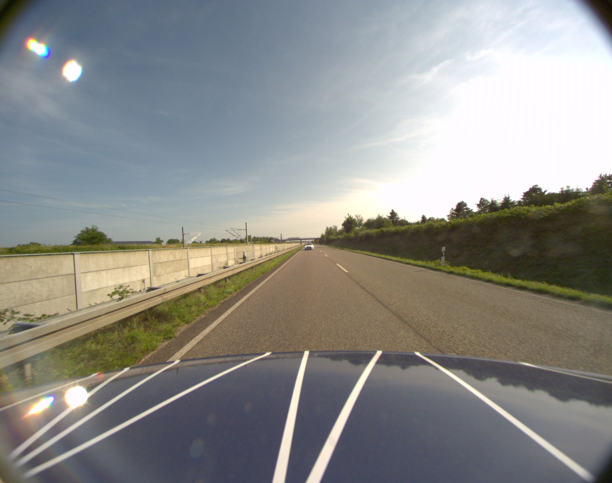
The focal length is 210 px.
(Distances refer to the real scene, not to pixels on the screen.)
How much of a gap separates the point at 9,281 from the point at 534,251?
21968 millimetres

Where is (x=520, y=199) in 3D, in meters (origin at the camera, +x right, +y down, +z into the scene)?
(56.42, -11.87, 56.97)

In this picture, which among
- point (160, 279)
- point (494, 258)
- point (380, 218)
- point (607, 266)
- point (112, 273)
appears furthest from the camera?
point (380, 218)

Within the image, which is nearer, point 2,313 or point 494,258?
point 2,313

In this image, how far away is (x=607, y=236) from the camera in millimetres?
7873

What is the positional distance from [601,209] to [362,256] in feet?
47.5

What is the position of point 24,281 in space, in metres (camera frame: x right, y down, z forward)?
(-11.76, 1.56, 8.95)

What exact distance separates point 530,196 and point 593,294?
68552 mm

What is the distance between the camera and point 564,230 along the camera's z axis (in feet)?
31.0

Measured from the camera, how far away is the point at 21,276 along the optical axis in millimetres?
8850

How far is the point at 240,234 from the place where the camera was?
139 ft

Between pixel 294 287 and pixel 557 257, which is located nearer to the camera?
pixel 294 287

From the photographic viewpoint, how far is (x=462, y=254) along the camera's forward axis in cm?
1367

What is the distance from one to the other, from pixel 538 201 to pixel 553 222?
197 ft

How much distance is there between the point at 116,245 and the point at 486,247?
57.3m

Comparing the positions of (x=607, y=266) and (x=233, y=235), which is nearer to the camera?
(x=607, y=266)

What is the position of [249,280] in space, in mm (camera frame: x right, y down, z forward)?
(-2404, 1503, 8908)

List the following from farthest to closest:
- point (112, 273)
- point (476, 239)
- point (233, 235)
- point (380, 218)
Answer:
point (380, 218), point (233, 235), point (476, 239), point (112, 273)

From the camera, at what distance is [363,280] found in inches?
364

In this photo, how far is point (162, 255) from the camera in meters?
17.3

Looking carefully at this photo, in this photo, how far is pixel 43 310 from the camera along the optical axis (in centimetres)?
952

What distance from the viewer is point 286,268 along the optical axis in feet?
44.9

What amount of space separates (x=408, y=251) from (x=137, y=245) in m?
54.7
